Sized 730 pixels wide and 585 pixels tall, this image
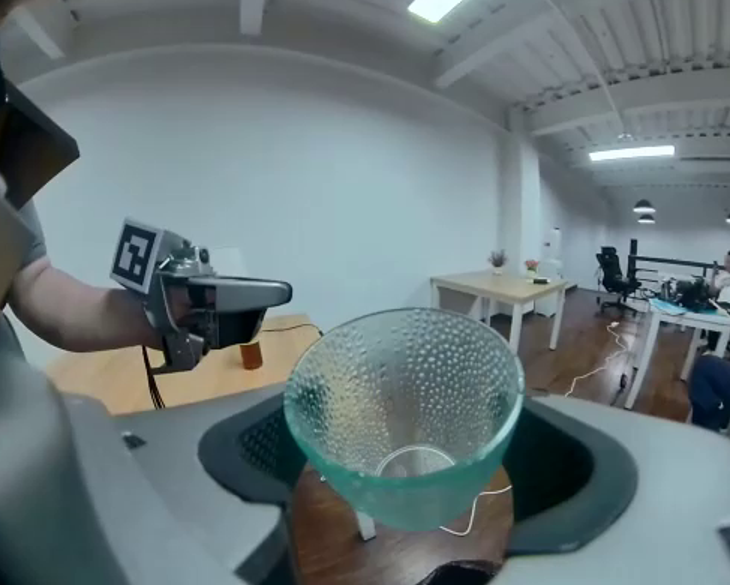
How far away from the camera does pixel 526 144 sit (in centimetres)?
198.4

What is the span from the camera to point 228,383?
0.56 metres

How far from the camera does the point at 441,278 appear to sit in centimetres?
199.0

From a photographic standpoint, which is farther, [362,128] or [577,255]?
[577,255]

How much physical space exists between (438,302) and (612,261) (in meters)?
3.22

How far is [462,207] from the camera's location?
205.8cm

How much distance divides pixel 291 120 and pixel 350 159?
511 millimetres

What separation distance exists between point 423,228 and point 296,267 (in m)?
1.14

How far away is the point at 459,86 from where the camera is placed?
1625mm

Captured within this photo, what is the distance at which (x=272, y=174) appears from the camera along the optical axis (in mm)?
1398

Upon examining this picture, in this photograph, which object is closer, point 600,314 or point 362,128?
point 362,128

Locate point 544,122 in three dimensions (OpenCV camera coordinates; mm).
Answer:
(2081, -2062, 1731)

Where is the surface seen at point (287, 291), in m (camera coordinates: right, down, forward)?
(-0.078, 0.000, 0.225)

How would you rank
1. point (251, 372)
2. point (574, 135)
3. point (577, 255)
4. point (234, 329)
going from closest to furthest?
point (234, 329), point (251, 372), point (574, 135), point (577, 255)

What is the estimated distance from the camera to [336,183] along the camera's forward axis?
1572mm

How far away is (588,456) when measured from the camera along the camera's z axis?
0.100ft

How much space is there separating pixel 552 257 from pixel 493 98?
7.313 feet
